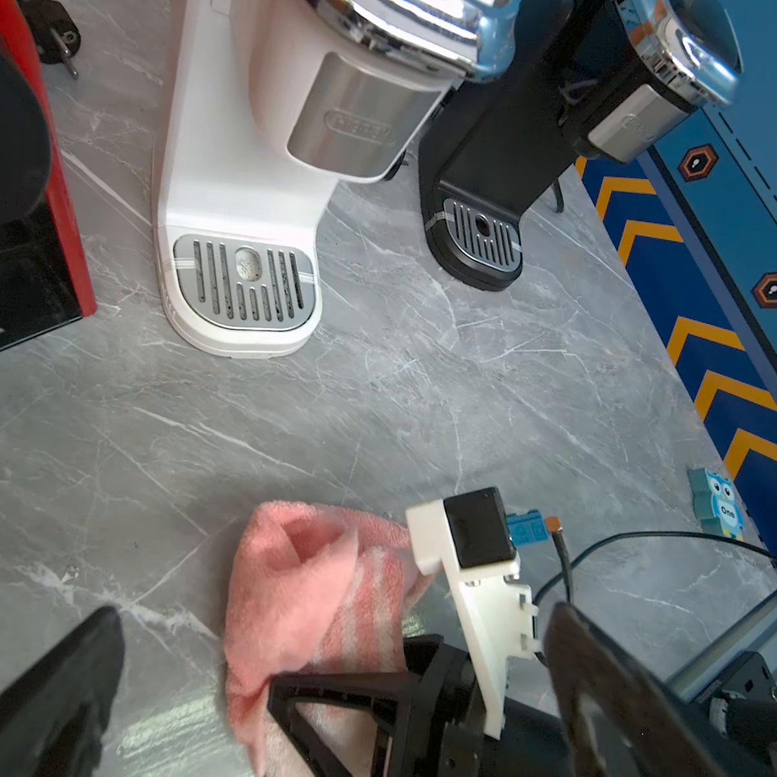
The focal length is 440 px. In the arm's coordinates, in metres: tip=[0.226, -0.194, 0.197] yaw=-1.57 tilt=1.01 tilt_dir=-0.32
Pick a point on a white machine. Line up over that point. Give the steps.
White machine: pixel (306, 90)
Spot straight below the gripper: (191, 620)
Gap right in the picture ≈ -0.014 m (as if seen from straight overhead; perspective puts the point's pixel right of the landing spot)
Gap up in the picture ≈ 0.168 m
Picture right, in the arm's axes = (cos(yaw), sin(yaw)) = (cos(-1.57), sin(-1.57)) = (0.001, -1.000)
Picture up, in the arm's axes = (-sin(yaw), cos(yaw)) = (1.000, 0.001)
Move = gap right · picture right + gap up · picture up = -0.014 · (0.001, -1.000) + 0.168 · (1.000, 0.001) = (0.168, 0.014) m
Goal = tip + move = (0.226, -0.194) + (0.168, 0.014) = (0.394, -0.180) m
Distance to move = √(0.168² + 0.014²) = 0.169 m
Already lined up (within 0.02 m)? 0.169 ≥ 0.02, so no
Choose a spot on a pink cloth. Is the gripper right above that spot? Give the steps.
Pink cloth: pixel (327, 581)
Spot straight below the gripper: (191, 620)
Gap right in the picture ≈ 0.058 m
Gap up in the picture ≈ 0.018 m
Picture right, in the arm's axes = (cos(yaw), sin(yaw)) = (cos(-1.57), sin(-1.57)) = (0.001, -1.000)
Picture up, in the arm's axes = (-sin(yaw), cos(yaw)) = (1.000, 0.001)
Move = gap right · picture right + gap up · picture up = 0.058 · (0.001, -1.000) + 0.018 · (1.000, 0.001) = (0.018, -0.058) m
Goal = tip + move = (0.226, -0.194) + (0.018, -0.058) = (0.244, -0.252) m
Distance to move = √(0.018² + (-0.058)²) = 0.061 m
Lined up (within 0.02 m)? 0.061 ≥ 0.02, so no
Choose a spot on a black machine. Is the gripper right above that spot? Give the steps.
Black machine: pixel (617, 66)
Spot straight below the gripper: (191, 620)
Gap right in the picture ≈ 0.207 m
Gap up in the picture ≈ 0.323 m
Picture right, in the arm's axes = (cos(yaw), sin(yaw)) = (cos(-1.57), sin(-1.57)) = (0.001, -1.000)
Picture up, in the arm's axes = (-sin(yaw), cos(yaw)) = (1.000, 0.001)
Move = gap right · picture right + gap up · picture up = 0.207 · (0.001, -1.000) + 0.323 · (1.000, 0.001) = (0.323, -0.207) m
Goal = tip + move = (0.226, -0.194) + (0.323, -0.207) = (0.549, -0.401) m
Distance to move = √(0.323² + (-0.207)²) = 0.384 m
Lined up (within 0.02 m)? 0.384 ≥ 0.02, so no
